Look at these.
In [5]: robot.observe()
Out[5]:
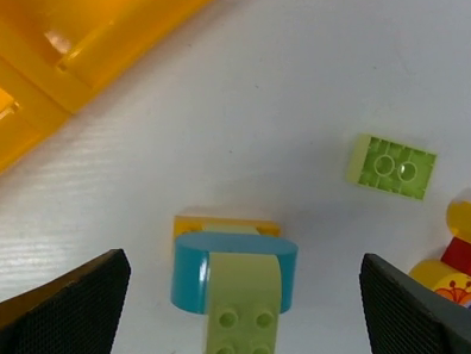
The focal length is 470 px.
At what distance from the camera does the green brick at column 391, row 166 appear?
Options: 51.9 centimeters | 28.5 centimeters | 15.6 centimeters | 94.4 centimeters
28.5 centimeters
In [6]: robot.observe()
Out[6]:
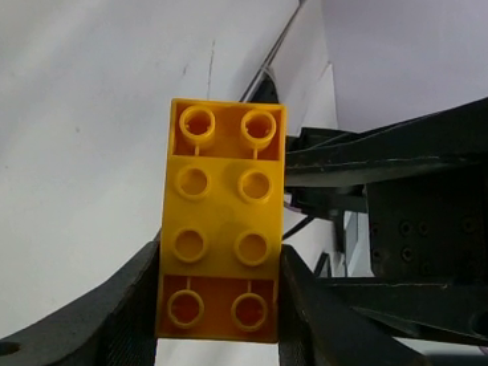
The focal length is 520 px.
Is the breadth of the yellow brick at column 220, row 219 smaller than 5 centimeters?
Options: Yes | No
Yes
